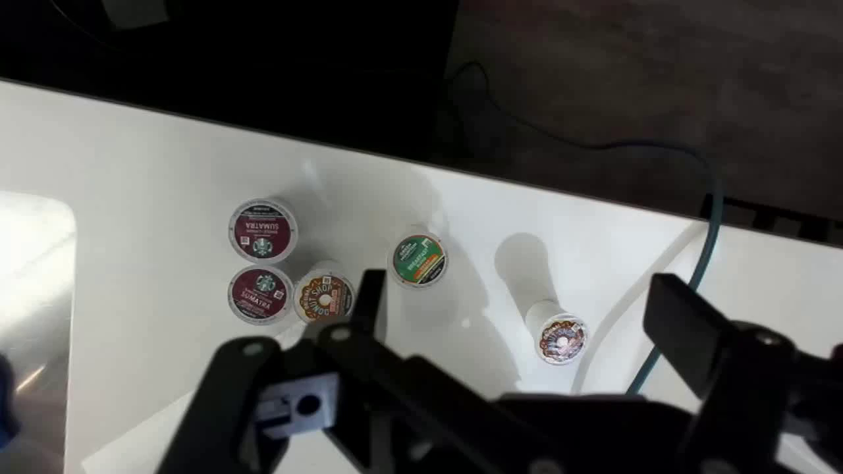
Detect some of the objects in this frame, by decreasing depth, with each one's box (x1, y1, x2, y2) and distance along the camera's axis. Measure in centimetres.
- coffee pod: [525, 300, 589, 365], 41.4 cm
- coffee pod: [387, 229, 448, 289], 38.3 cm
- coffee pod: [294, 261, 355, 323], 37.6 cm
- coffee pod: [228, 265, 293, 325], 37.0 cm
- coffee pod: [229, 198, 299, 265], 35.8 cm

